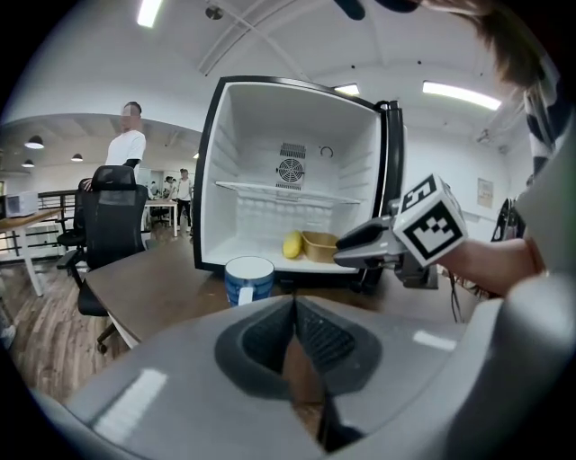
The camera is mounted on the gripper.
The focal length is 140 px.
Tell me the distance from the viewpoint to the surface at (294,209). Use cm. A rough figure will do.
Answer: 49
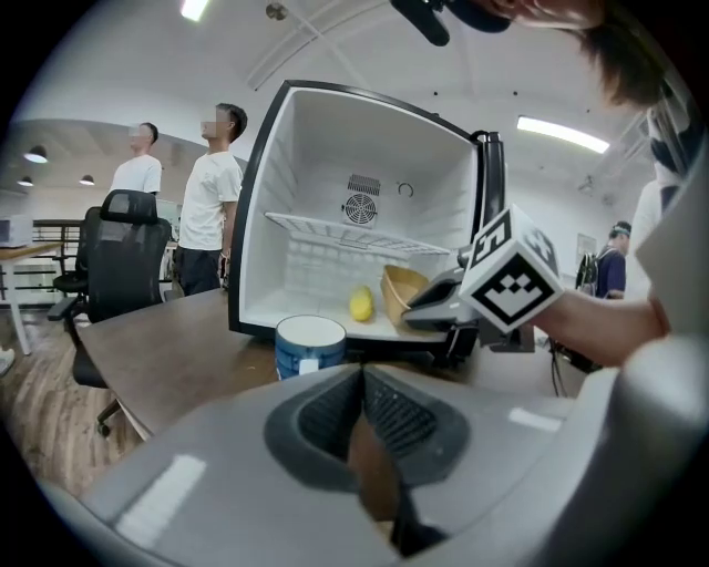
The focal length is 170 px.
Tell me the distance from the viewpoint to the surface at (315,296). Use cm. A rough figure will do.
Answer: 43
